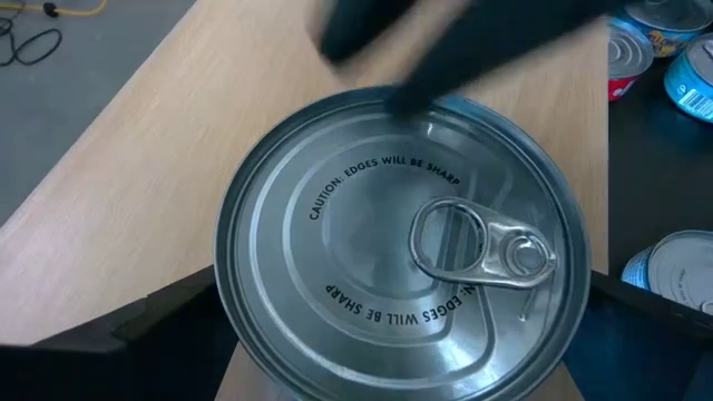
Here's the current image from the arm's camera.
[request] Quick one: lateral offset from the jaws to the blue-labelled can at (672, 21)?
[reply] 28.4 centimeters to the right or so.
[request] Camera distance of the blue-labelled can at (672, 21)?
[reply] I'd say 33.8 centimeters.
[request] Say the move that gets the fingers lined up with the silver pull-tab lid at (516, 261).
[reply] Adjust 2.2 centimeters to the right and 1.9 centimeters up.
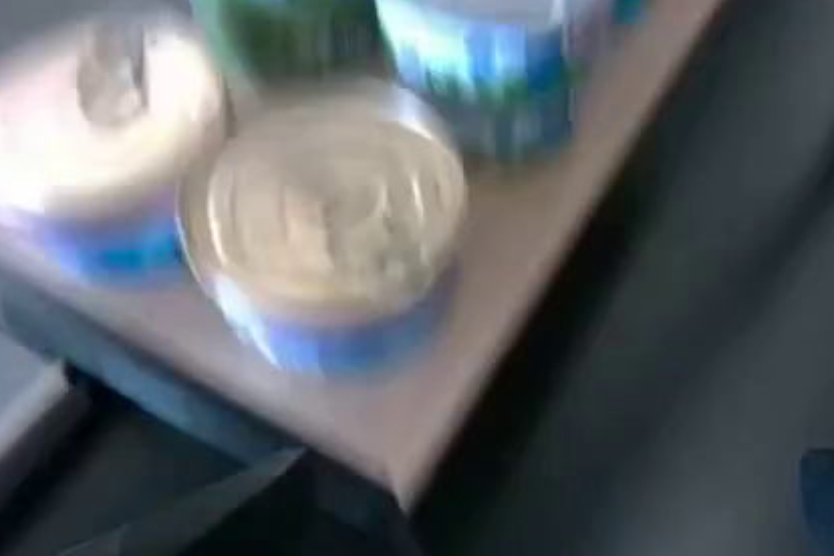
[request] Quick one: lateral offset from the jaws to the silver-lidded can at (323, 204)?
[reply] 6.8 centimeters to the left or so.
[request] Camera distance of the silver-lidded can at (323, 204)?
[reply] I'd say 21.1 centimeters.
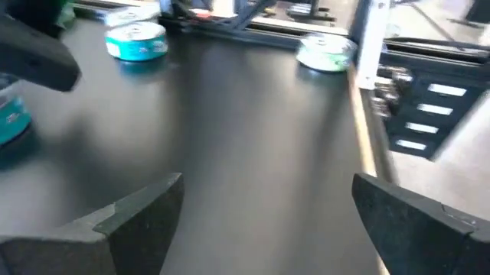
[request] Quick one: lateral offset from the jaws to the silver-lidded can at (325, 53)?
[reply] 10.8 centimeters to the right or so.
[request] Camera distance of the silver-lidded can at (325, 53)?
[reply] I'd say 37.3 centimeters.
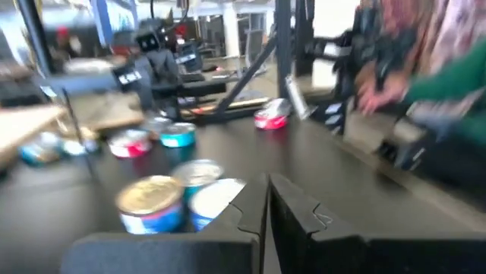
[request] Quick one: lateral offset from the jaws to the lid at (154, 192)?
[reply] 13.7 centimeters to the left or so.
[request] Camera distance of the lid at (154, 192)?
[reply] I'd say 34.2 centimeters.
